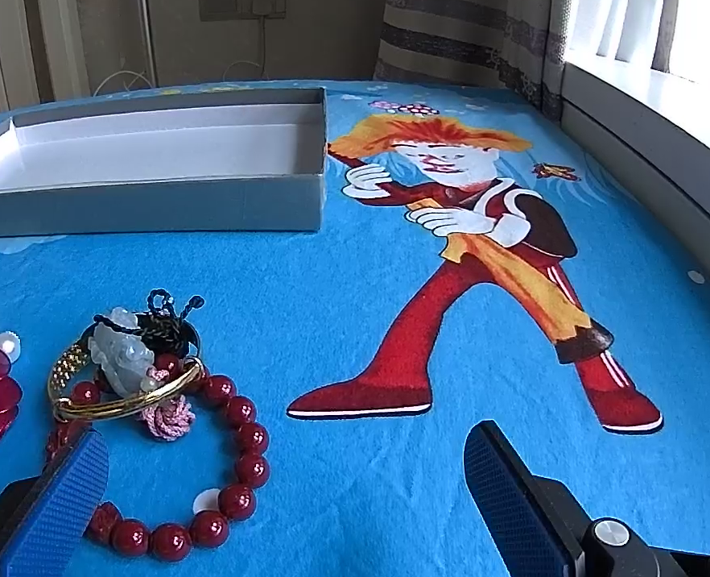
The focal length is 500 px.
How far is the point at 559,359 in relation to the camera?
196mm

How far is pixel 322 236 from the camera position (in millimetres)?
259

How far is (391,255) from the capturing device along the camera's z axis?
24.7cm

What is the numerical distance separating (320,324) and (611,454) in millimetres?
128

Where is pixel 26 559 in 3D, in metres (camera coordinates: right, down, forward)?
(-0.054, 0.046, 0.061)

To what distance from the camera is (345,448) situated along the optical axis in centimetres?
15.9

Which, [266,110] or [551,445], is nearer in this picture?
[551,445]

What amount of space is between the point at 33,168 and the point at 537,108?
0.488 meters

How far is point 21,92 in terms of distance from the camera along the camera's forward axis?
847 mm

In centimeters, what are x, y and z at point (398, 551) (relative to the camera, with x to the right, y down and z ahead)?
(1.5, 7.6, 13.1)

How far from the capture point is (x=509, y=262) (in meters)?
0.250

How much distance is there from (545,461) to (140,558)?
5.33 inches

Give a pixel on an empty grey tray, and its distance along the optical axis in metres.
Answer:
[124, 213], 0.244 metres

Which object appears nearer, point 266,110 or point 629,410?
point 629,410

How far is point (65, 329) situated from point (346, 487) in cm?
14.1

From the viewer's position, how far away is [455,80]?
0.660 m

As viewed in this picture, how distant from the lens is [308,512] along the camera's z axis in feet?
0.456

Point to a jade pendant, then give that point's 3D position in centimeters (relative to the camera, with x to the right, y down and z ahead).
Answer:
(124, 371), at (-7.8, 2.8, 15.4)

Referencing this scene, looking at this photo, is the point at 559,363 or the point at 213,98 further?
the point at 213,98

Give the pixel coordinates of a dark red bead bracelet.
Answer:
(204, 495)
